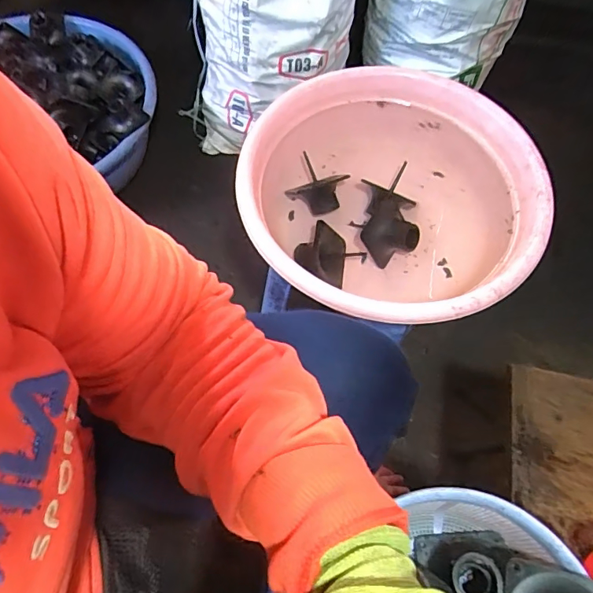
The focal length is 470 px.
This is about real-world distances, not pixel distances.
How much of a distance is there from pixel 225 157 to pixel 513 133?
0.909m

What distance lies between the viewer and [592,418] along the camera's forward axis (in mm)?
655

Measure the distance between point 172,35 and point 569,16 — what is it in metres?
1.157

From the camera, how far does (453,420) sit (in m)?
1.090

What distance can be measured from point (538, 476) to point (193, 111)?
129.2cm

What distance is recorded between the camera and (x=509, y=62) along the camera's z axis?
1505 millimetres

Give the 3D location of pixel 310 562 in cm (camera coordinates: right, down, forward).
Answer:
(0.6, 11.5, 20.5)

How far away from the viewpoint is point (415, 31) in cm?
122.8

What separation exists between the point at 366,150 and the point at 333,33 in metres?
0.501

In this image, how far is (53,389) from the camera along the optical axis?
19.2cm

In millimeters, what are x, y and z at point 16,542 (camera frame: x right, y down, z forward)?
(-102, 90, 173)

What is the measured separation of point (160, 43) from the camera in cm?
142.6

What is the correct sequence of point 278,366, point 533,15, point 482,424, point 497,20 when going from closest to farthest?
point 278,366
point 482,424
point 497,20
point 533,15

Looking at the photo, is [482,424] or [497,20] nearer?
[482,424]

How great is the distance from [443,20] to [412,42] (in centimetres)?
9.7

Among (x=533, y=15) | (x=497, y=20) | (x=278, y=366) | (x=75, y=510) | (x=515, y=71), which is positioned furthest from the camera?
(x=515, y=71)

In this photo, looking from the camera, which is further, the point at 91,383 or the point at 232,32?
the point at 232,32

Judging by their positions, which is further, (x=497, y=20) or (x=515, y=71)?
(x=515, y=71)

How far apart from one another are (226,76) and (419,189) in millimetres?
705

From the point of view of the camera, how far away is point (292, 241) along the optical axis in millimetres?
737

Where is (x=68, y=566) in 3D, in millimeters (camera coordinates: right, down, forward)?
(-99, 117, 206)

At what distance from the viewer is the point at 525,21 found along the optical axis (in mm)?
1367

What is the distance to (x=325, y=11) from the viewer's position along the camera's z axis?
1113mm
